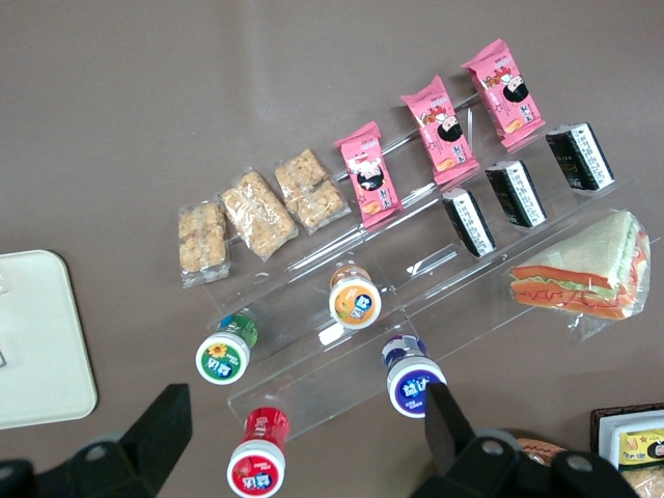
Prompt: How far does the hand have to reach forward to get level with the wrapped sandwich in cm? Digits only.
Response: 20.8

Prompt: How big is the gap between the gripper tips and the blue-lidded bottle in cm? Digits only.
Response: 24.0

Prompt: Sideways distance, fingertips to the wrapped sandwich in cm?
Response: right: 23.1

